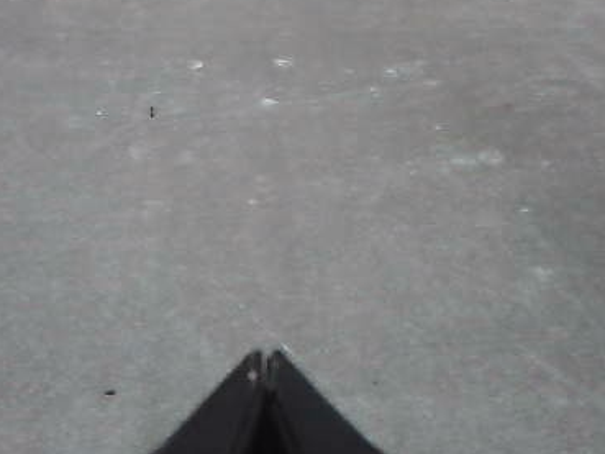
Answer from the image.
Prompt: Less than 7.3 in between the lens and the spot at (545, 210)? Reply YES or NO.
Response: NO

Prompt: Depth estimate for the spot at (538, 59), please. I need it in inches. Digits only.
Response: 22.0

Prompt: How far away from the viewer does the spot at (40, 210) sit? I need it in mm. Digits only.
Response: 378

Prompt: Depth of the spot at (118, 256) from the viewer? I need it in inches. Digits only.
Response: 13.7

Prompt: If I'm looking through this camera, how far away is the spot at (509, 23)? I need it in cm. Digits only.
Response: 62.3

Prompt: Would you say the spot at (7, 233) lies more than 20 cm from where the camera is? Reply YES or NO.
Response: YES

